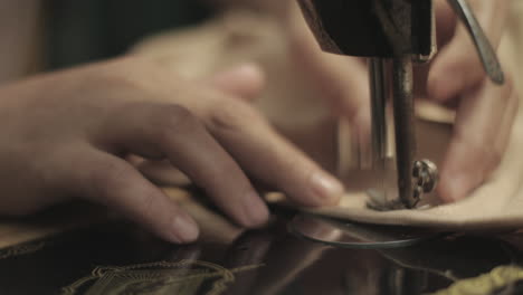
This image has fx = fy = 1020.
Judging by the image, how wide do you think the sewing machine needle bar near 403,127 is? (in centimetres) 0.7
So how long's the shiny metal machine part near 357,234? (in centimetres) 5.5
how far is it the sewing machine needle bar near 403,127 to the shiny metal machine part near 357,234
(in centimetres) 4.1
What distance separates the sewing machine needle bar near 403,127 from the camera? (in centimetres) 35.5
